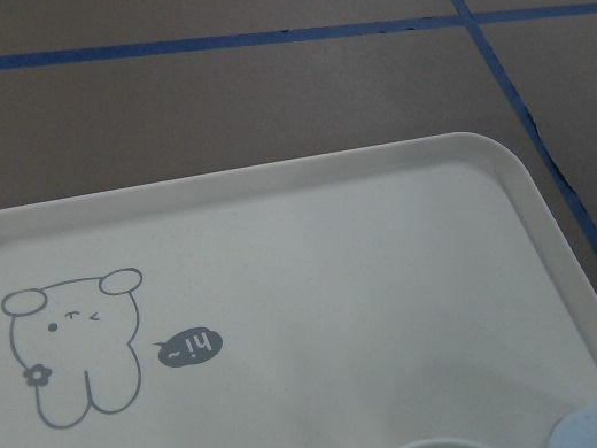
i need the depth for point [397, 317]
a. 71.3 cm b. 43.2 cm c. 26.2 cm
c
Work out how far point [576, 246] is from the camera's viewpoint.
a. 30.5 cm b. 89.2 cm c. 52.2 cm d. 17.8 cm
a
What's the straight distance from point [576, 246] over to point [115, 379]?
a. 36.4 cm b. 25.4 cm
b
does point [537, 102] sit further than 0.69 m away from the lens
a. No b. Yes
a
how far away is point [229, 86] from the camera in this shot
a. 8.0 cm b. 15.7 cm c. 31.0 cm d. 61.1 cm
c
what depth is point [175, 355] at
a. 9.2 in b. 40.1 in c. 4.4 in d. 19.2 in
a
